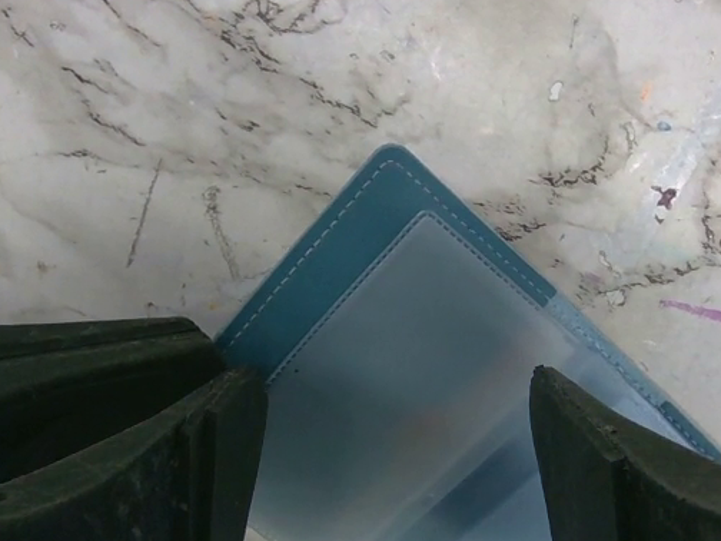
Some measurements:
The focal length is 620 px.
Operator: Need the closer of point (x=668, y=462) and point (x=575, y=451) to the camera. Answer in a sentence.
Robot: Point (x=668, y=462) is closer.
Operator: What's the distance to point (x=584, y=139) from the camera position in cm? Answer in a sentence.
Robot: That's 15.3 centimetres.
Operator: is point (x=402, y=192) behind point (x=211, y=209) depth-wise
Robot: nope
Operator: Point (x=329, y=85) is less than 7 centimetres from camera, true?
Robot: nope
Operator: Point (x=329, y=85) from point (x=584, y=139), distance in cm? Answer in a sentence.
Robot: My estimate is 6.7 centimetres.
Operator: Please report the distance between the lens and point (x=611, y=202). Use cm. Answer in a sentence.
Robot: Its depth is about 15.4 centimetres.
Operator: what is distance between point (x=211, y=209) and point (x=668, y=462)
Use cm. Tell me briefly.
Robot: Best guess: 13.4 centimetres.
